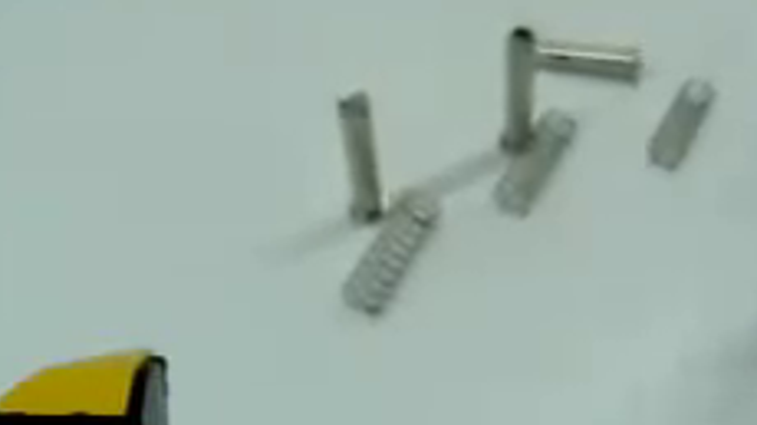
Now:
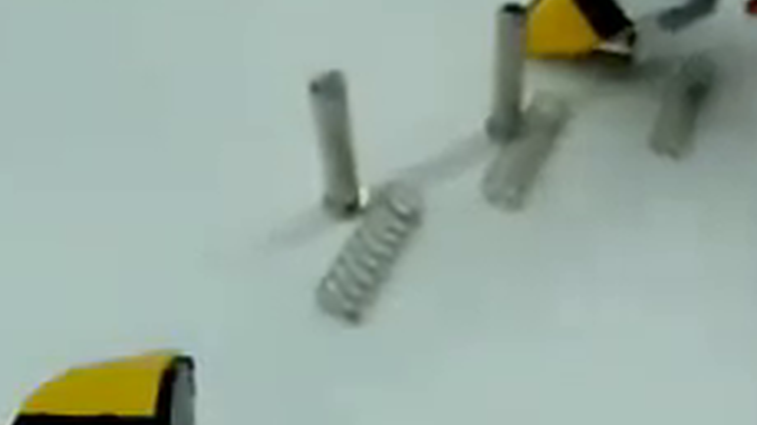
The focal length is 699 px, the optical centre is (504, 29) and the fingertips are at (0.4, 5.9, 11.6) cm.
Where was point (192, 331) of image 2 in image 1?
[206, 331]
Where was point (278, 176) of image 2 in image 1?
[301, 184]
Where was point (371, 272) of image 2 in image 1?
[392, 272]
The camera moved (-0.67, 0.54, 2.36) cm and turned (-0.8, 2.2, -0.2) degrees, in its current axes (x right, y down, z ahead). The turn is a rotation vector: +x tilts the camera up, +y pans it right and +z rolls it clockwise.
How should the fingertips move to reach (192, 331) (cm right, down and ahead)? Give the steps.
Same point in image 1: (206, 331)
Lens distortion: too large to triangulate
Depth by eye ≈ 19.4 cm
Right of the camera ≈ -10.1 cm
Down from the camera ≈ 9.7 cm
From the fingertips = (right, down, depth) − fingertips = (-10.1, 9.7, 19.4) − (0.4, 5.9, 11.6) = (-10.5, 3.8, 7.8) cm
Between the fingers? no
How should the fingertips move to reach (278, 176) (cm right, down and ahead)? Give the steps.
Same point in image 1: (301, 184)
Lens distortion: small
With the camera's turn undone = (301, 184) rotated by (0.8, -2.2, 0.2) degrees = (272, 175)
Disparity in x = 272 − 278 = -6 px, too small to triangulate
Depth by eye ≈ 25.6 cm
Right of the camera ≈ -8.8 cm
Down from the camera ≈ 5.7 cm
From the fingertips = (right, down, depth) − fingertips = (-8.8, 5.7, 25.6) − (0.4, 5.9, 11.6) = (-9.2, -0.2, 14.0) cm
Between the fingers? no
